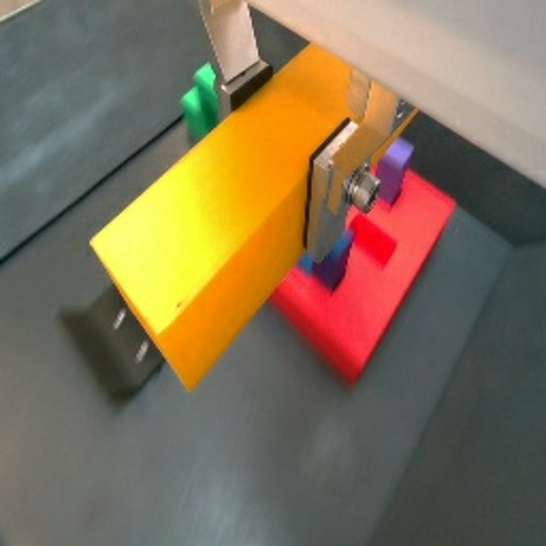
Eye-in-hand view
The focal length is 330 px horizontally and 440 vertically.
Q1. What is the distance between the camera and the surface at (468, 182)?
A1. 48.4 centimetres or so.

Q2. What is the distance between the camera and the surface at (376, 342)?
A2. 37.4 centimetres or so.

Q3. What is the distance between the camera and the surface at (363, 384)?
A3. 40.3 centimetres or so.

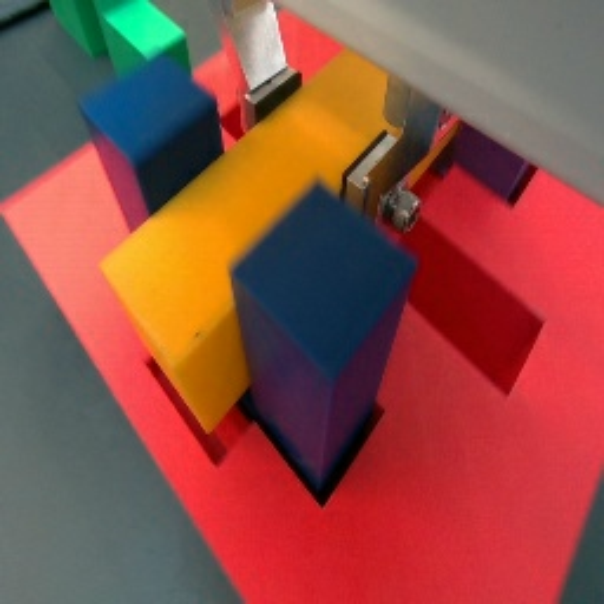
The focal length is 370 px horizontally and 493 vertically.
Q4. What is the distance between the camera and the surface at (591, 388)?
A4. 13.4 centimetres or so.

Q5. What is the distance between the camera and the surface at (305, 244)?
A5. 8.4 centimetres or so.

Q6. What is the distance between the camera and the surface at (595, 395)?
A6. 13.3 centimetres or so.

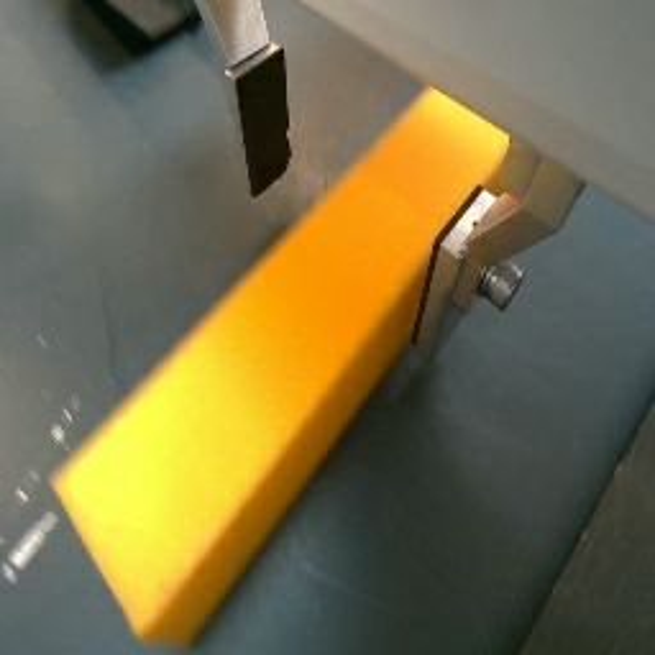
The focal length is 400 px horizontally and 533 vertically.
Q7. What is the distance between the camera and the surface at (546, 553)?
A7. 12.2 centimetres or so.

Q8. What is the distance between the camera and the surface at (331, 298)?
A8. 11.7 centimetres or so.

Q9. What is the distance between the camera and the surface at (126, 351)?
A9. 15.3 centimetres or so.

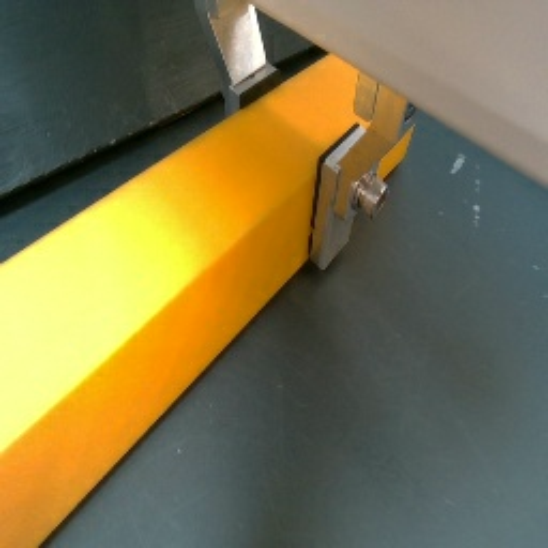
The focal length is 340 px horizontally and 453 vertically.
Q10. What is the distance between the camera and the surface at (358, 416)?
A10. 11.2 centimetres or so.

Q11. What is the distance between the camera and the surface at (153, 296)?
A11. 8.5 centimetres or so.

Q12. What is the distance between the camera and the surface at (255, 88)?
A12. 12.8 centimetres or so.

